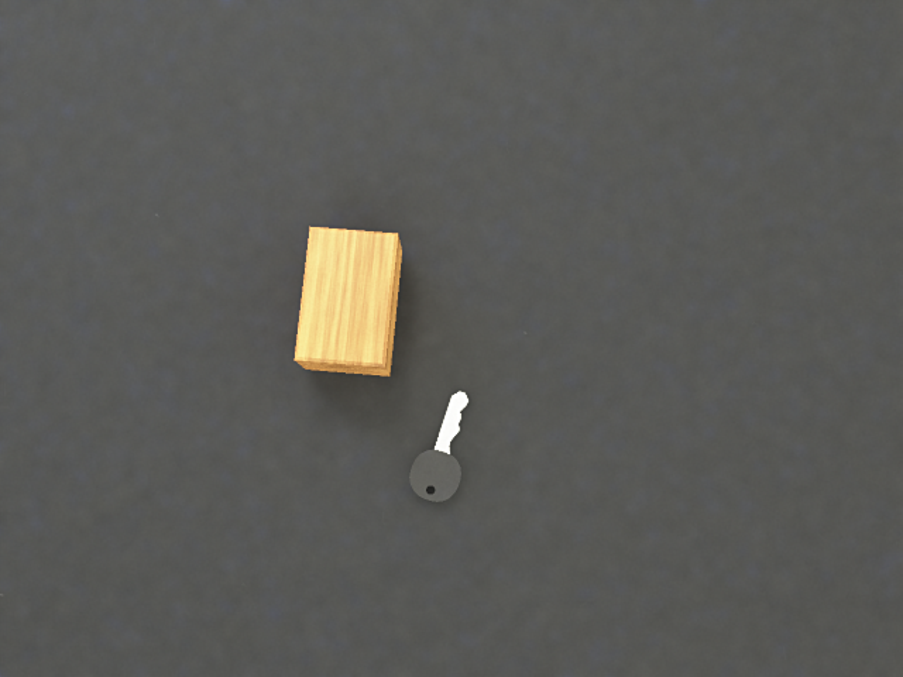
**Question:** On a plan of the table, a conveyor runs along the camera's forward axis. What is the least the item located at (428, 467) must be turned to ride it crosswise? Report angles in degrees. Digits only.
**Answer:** 72

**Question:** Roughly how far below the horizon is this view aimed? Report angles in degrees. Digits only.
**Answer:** 80

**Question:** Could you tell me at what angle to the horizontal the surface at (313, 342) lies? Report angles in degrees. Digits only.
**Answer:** 0

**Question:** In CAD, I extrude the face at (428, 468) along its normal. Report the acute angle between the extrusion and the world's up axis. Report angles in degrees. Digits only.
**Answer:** 0

